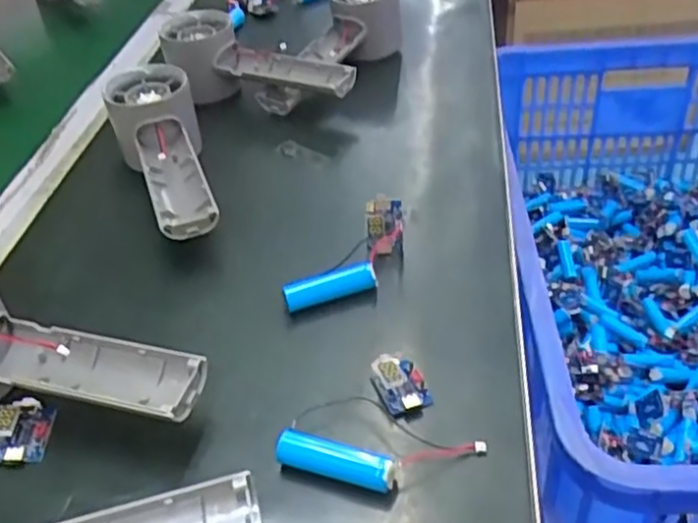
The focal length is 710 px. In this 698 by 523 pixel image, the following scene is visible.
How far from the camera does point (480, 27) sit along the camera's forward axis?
1.978 ft

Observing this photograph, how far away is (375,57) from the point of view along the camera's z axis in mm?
595

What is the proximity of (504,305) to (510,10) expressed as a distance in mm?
1166

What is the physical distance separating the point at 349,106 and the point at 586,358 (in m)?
0.34

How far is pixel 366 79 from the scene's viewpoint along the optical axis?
1.894ft

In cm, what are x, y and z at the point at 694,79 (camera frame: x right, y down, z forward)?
(40.7, -21.5, 84.1)

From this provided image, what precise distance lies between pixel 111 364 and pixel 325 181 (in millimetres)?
202

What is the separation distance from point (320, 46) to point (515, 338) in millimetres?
316

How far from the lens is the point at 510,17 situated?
1437 millimetres

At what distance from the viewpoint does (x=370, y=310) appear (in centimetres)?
38.9

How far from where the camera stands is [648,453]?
0.59m

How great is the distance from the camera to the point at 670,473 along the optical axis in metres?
0.40

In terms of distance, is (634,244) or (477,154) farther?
(634,244)

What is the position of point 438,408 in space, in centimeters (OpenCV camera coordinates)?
(4.2, 6.8, 33.1)

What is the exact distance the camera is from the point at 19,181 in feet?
1.62

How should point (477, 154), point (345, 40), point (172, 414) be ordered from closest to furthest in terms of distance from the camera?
point (172, 414) < point (477, 154) < point (345, 40)

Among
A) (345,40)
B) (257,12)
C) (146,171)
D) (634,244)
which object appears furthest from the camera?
(634,244)

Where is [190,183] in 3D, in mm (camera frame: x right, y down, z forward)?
(-97, -48, 435)

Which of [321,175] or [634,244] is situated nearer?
[321,175]

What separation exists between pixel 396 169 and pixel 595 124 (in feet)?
1.55

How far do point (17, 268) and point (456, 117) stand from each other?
1.002ft

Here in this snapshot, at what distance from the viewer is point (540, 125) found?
2.860 ft

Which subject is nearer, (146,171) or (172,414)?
(172,414)
